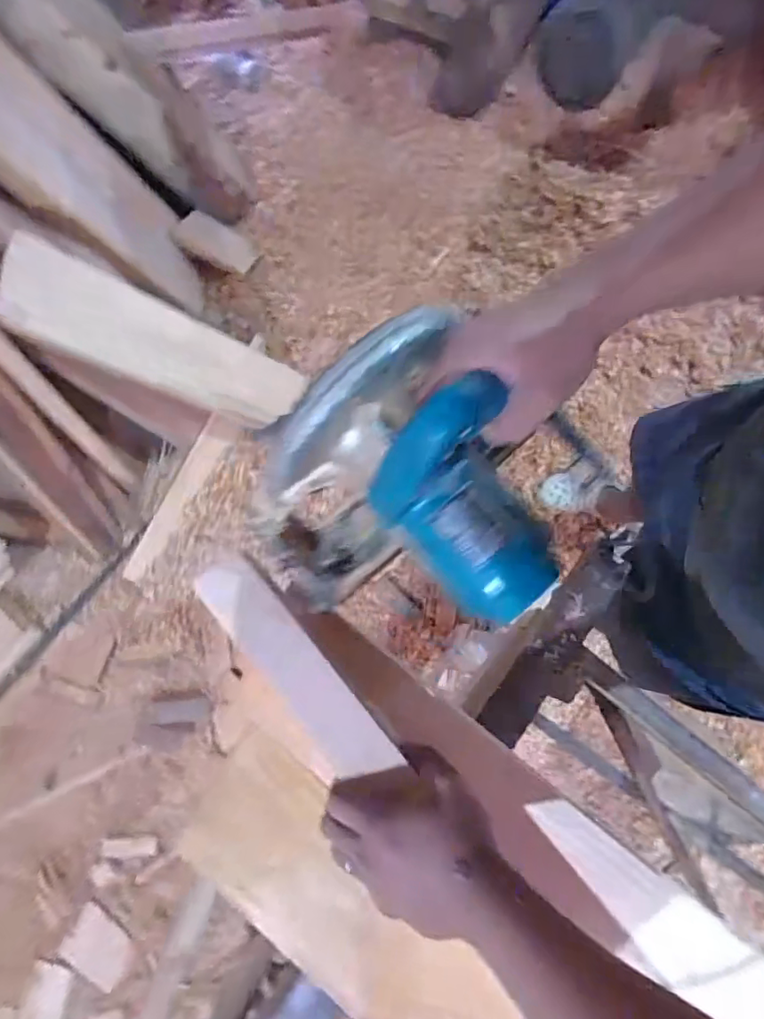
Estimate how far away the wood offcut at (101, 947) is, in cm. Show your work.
Edge pixels: (74, 925), (128, 972)
Real span ≈ 16.3 cm
Apparent span = √((128 − 74)² + (972 − 925)²) = 72 px
Focal length ≈ 540 px
Depth = focal length × real span ÷ apparent span = 540 × 16.3 ÷ 72 = 122.2 cm
